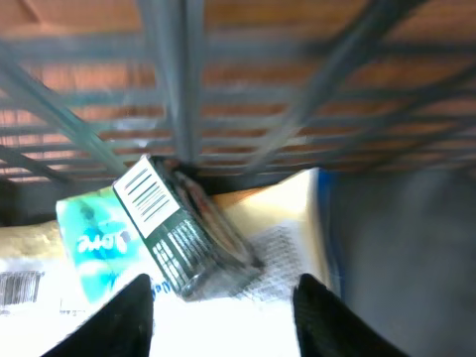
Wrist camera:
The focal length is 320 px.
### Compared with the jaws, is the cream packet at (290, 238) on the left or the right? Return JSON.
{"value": "right"}

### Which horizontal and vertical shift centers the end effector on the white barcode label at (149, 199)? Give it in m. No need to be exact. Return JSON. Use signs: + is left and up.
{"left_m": 0.03, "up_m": 0.01}

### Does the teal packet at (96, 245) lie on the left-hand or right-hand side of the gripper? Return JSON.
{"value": "left"}

